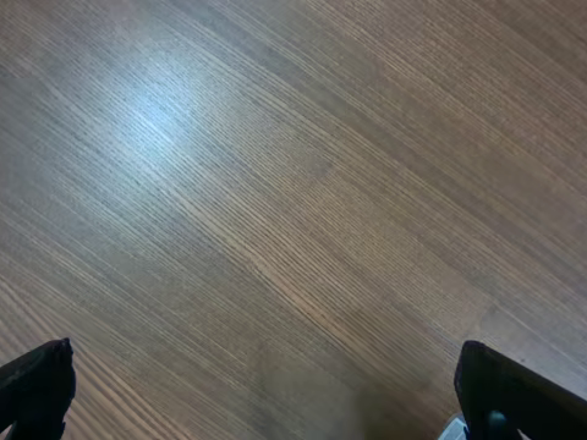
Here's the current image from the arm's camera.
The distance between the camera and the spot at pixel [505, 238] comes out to 32 centimeters.
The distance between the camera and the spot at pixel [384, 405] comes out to 30 centimeters.
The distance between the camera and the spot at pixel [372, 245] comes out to 31 centimeters.
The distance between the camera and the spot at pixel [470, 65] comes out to 33 centimeters.
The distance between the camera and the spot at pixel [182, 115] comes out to 30 centimeters.
